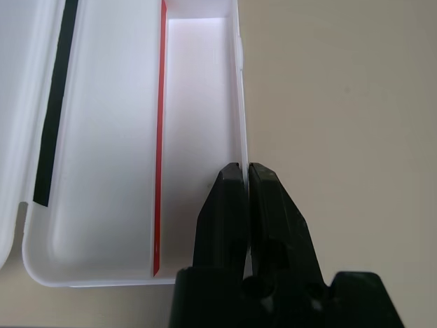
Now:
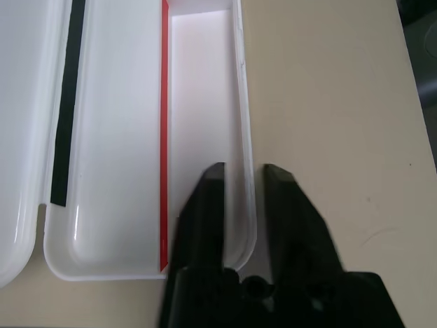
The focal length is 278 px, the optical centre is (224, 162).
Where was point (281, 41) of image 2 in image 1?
[394, 124]
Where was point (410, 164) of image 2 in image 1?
out of view
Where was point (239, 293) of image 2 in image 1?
on the gripper
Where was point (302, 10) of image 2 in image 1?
[423, 100]
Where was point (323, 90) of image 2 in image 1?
[425, 194]
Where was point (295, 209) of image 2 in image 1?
on the gripper
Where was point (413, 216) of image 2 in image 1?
out of view
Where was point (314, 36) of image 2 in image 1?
[429, 132]
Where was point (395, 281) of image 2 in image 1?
out of view
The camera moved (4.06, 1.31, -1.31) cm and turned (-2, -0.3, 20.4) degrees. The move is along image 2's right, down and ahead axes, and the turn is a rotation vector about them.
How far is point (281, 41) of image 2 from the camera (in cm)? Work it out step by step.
Match in image 1: (394, 124)
Lens distortion: small
Without the rotation = (394, 124) rotated by (2, 0.3, -20.4) degrees = (372, 56)
Shift in x = 372 - 281 = 91 px
Pixels from centre = 372 - 224 = 148 px
Depth = (focal length * move right - pixels from centre * move ahead) / shift = (278 * 4.06 - 148 * (-1.31)) / 91 = (1128.68 - (-193.88)) / 91 = 1322.56 / 91 = 14.5 cm
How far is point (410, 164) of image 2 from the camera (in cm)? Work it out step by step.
Match in image 1: out of view, so can't triangulate
Estimated depth ≈ 12.2 cm
